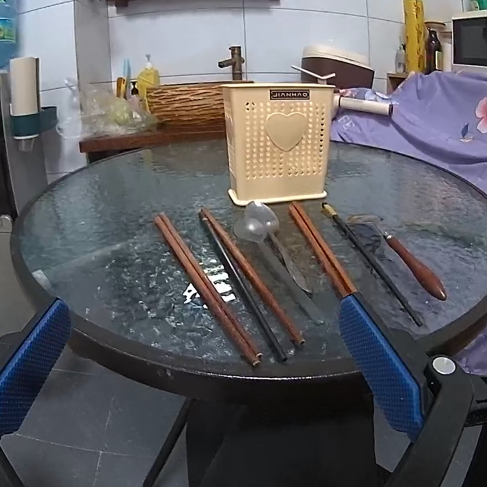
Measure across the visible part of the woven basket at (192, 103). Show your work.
Real size: about 13.0 cm
Edge pixels: (186, 83), (188, 124)
Apparent size = sqrt((188 - 186)^2 + (124 - 83)^2) = 41 px
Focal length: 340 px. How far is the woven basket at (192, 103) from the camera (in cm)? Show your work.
Depth = focal length * real size / apparent size = 340 * 13.0 / 41 = 107.8 cm
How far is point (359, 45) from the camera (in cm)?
131.4
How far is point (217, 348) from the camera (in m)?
0.206
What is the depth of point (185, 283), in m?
0.281
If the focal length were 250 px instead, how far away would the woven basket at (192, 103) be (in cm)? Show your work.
Depth = focal length * real size / apparent size = 250 * 13.0 / 41 = 79.3 cm
